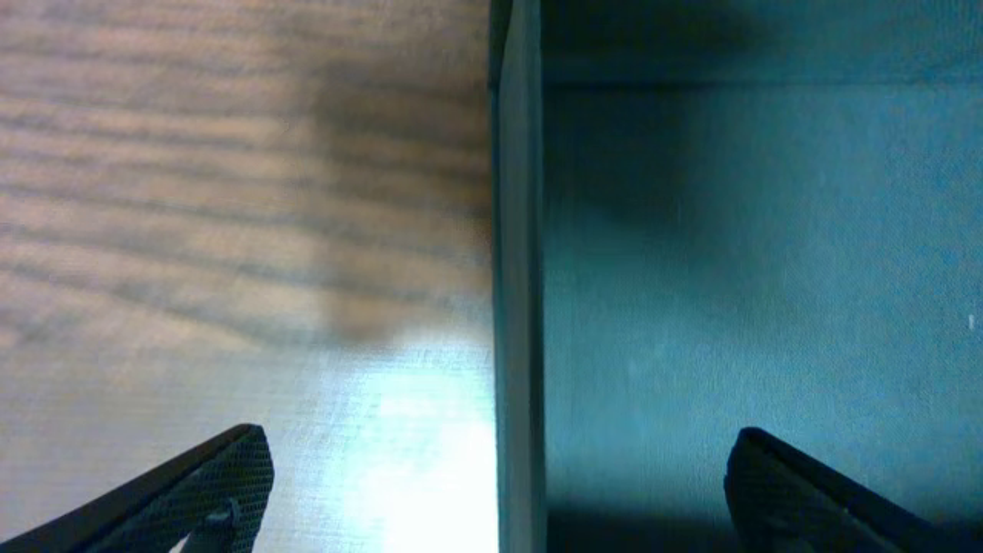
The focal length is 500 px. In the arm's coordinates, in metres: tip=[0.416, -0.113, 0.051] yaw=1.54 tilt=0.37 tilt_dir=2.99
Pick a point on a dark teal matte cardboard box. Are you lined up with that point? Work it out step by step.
Dark teal matte cardboard box: at (739, 137)
Spot straight below the gripper: (482, 368)
Gap right in the image ≈ 0.076 m
Gap up in the image ≈ 0.071 m
Image right, in the arm's axes = (cos(yaw), sin(yaw)) = (cos(1.54), sin(1.54)) = (0.031, 1.000)
Image up, in the arm's axes = (-sin(yaw), cos(yaw)) = (-1.000, 0.031)
Move = gap right × image right + gap up × image up = 0.076 × (0.031, 1.000) + 0.071 × (-1.000, 0.031) = (-0.069, 0.078) m
Goal = tip + move = (0.416, -0.113) + (-0.069, 0.078) = (0.347, -0.035) m
Distance to move = √((-0.069)² + 0.078²) = 0.104 m
Lined up (within 0.02 m)? 0.104 ≥ 0.02, so no
